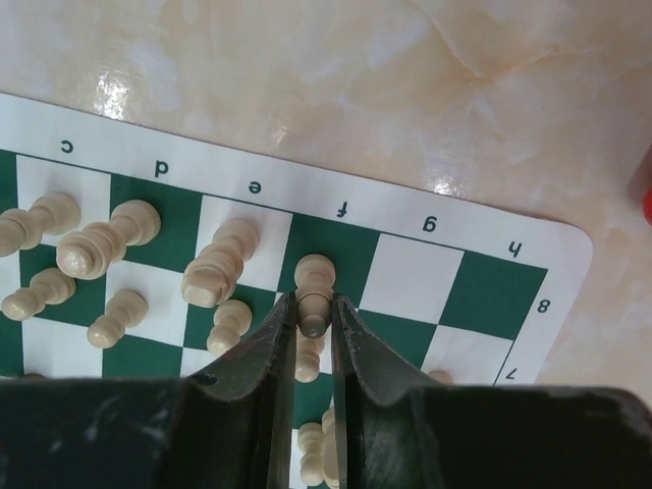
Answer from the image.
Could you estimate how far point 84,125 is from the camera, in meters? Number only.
0.152
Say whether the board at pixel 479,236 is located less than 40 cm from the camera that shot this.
Yes.
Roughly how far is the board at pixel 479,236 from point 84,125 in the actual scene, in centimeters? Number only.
16.4
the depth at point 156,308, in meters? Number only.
0.178
